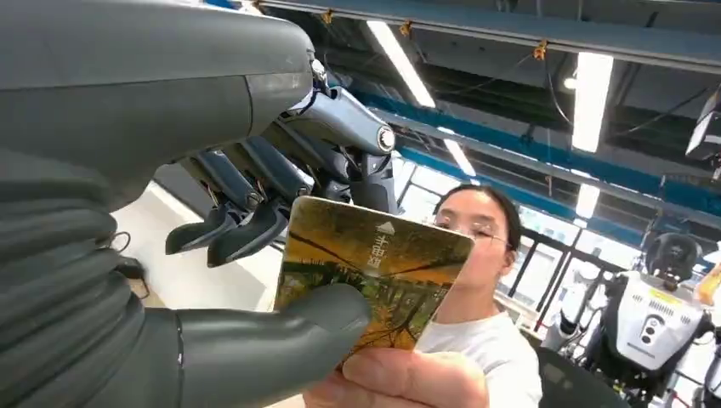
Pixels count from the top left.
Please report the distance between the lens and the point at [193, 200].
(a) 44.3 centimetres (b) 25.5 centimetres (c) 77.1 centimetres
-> (a) 44.3 centimetres
